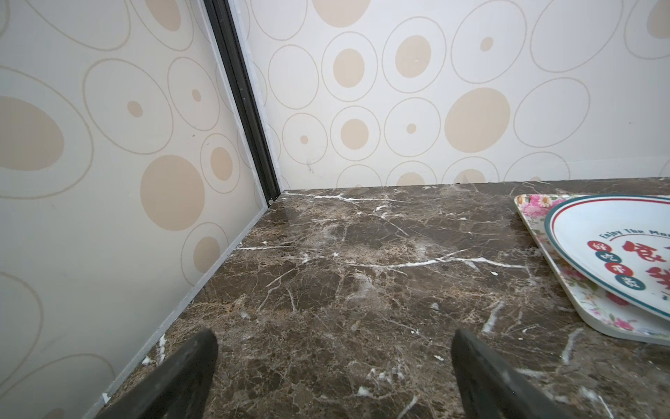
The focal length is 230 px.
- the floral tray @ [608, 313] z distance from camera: 19.5 cm
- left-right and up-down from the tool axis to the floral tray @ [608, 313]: 23.3 cm to the right, then 7.2 cm down
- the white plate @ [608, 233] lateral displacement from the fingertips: 31.8 cm to the right
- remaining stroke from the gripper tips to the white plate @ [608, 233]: 16.2 cm
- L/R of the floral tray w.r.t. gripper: Right
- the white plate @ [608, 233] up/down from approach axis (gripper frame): 5.4 cm down
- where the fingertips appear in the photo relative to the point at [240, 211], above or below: Below
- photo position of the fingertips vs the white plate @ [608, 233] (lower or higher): Lower
